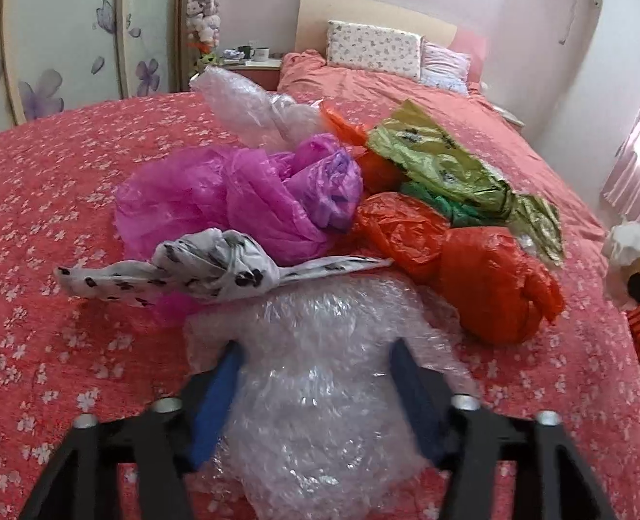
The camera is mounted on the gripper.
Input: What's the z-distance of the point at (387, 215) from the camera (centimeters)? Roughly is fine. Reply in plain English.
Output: The distance from the camera to the point at (387, 215) comes out to 15 centimetres.
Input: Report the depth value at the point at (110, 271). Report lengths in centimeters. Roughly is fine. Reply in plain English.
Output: The z-distance from the camera to the point at (110, 271) is 11 centimetres.
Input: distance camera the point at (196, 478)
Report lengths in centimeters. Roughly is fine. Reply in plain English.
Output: The point at (196, 478) is at a depth of 9 centimetres.
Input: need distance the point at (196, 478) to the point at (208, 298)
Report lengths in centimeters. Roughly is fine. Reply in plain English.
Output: From the point at (196, 478) to the point at (208, 298) it is 7 centimetres.
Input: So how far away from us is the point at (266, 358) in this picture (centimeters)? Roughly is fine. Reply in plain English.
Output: The estimated depth of the point at (266, 358) from the camera is 10 centimetres.
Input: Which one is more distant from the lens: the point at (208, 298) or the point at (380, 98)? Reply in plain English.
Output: Between the point at (208, 298) and the point at (380, 98), the greater distance from the camera belongs to the point at (380, 98).
